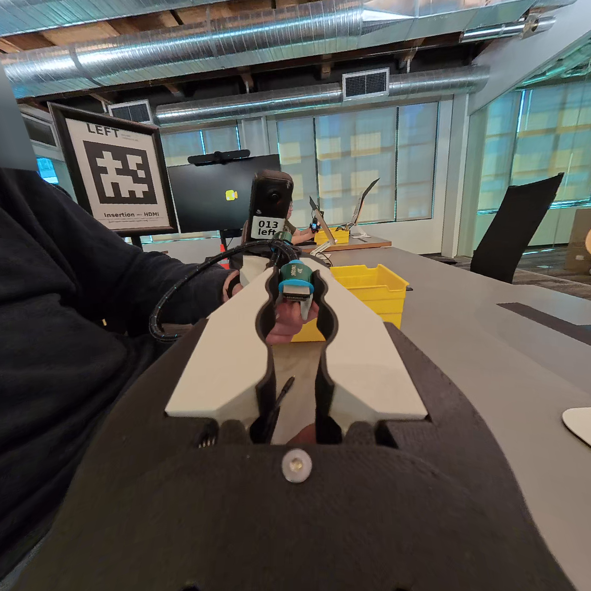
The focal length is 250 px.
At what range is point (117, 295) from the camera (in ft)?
1.251

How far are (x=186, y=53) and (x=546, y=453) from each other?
398.7 cm

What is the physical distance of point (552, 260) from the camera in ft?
12.597

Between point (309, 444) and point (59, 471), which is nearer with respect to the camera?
point (309, 444)

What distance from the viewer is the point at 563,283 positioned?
2.782 metres

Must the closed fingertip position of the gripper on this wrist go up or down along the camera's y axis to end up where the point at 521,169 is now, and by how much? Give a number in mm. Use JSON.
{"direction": "up", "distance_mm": 2199}

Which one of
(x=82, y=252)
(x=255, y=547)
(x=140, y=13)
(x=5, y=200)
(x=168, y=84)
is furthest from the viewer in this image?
(x=168, y=84)

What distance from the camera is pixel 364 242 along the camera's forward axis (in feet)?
6.692

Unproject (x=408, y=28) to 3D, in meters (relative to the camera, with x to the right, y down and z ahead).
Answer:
(1.169, -2.776, 2.577)

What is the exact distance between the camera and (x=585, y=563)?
14.9 cm

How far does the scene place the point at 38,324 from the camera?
0.257 meters

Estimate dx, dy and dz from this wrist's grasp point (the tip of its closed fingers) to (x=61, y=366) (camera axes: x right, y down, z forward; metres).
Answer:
(-0.242, 0.088, 0.104)

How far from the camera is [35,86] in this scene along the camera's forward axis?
9.781 feet

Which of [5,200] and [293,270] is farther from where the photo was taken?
[5,200]

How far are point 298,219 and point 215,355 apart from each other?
5039mm

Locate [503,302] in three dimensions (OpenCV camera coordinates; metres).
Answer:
(0.476, 0.017, 0.567)

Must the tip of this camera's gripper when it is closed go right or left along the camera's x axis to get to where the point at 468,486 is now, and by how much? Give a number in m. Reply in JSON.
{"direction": "right", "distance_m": 0.035}

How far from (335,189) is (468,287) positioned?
474.3 centimetres

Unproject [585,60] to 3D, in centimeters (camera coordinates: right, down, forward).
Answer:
(387.6, -314.0, 331.3)

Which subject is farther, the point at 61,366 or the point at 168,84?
the point at 168,84

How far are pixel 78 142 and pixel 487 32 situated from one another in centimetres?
424.2

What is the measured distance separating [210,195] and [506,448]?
4.096 meters

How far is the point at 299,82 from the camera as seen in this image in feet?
13.263

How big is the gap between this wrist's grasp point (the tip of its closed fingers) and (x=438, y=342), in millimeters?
370

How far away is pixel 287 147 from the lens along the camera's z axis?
4739 millimetres

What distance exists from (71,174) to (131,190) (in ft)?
0.432

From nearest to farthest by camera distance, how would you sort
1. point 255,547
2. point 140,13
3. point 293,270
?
point 255,547, point 293,270, point 140,13
